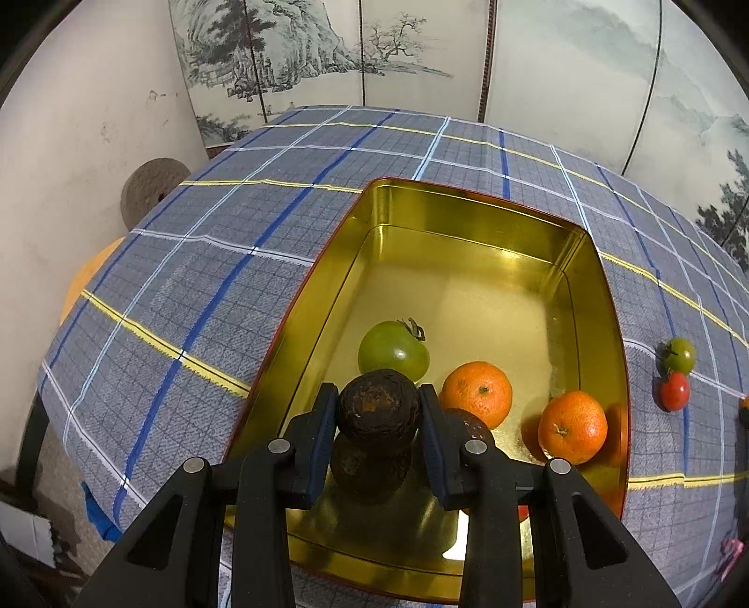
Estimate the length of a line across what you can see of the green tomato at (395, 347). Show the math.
Real size ≈ 3.5 cm
Opposite edges: (361, 341), (428, 353)
Size in pixels = √((428 − 361)² + (353 − 341)²) = 68 px
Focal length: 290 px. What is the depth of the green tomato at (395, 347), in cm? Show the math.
Depth = focal length × real size / size in pixels = 290 × 3.5 / 68 = 14.9 cm
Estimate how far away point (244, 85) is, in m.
0.888
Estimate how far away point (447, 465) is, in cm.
7.0
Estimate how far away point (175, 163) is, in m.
1.066
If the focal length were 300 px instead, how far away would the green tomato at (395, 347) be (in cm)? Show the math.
Depth = focal length × real size / size in pixels = 300 × 3.5 / 68 = 15.4 cm
